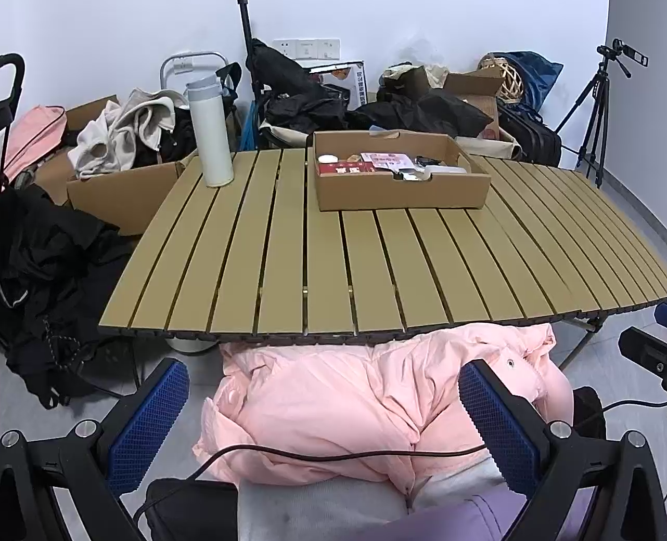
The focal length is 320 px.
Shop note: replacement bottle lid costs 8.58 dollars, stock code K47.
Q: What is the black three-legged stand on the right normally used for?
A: It is normally used to hold a camera or phone steady.
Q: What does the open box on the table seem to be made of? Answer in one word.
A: Cardboard
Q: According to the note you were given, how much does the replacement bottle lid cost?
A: The replacement bottle lid costs 8.58 dollars.
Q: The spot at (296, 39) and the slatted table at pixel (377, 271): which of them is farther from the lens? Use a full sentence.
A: Between the slatted table at pixel (377, 271) and the spot at (296, 39), the one that lies farther from the camera is the spot at (296, 39).
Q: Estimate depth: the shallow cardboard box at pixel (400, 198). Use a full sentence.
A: The distance between the camera and the shallow cardboard box at pixel (400, 198) comes out to 52.9 cm.
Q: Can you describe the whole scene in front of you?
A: A tan slatted table stands in a white-walled room, with a tall pale bottle and an open box of small items on it. Clothes, bags and boxes are piled behind it and to the left, and a black tripod stands at the right. A pink padded garment lies in front of the table, between your two grippers.
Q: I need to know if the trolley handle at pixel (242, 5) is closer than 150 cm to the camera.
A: yes
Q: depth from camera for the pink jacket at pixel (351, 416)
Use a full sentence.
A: From the viewpoint of this photo, the pink jacket at pixel (351, 416) is 26.5 cm away.
